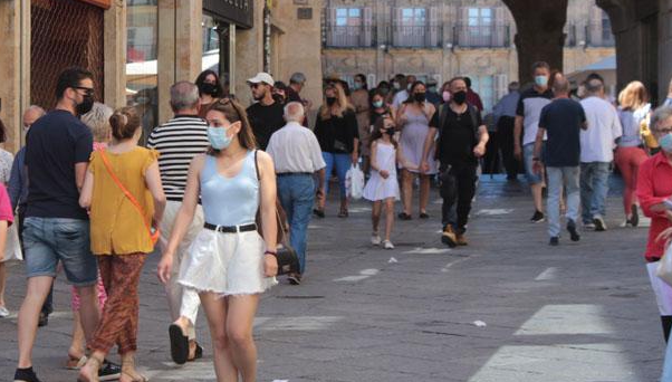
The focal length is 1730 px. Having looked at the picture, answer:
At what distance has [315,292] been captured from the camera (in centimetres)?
1424

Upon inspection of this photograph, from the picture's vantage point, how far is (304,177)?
15.1 meters

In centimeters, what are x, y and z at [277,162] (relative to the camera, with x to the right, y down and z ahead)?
(-51, -25, 1497)

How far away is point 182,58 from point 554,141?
21.5 feet

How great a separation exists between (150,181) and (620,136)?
11.5 m

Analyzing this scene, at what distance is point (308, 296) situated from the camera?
13.9 m

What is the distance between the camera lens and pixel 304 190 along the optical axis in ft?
49.6

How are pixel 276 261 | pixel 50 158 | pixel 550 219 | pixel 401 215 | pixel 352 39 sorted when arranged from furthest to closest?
1. pixel 352 39
2. pixel 401 215
3. pixel 550 219
4. pixel 50 158
5. pixel 276 261

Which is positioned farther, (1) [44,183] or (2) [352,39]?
(2) [352,39]

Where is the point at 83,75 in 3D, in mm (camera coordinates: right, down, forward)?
(-1452, -664, 9921)

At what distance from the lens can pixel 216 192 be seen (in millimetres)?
8187

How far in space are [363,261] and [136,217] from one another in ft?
24.8

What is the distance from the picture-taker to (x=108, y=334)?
30.5 feet

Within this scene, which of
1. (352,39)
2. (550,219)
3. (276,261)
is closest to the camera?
(276,261)

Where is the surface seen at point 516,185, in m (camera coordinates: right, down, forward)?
(3.07, -0.09, 29.75)

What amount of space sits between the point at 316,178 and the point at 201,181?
14.1 metres

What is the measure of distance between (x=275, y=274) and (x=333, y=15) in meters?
65.3

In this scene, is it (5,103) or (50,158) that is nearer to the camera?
(50,158)

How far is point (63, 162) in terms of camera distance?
9.57 m

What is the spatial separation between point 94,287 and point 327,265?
6.91 m

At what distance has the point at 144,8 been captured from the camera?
22796 millimetres

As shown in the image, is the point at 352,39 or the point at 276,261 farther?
the point at 352,39

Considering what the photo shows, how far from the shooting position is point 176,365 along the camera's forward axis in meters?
10.2
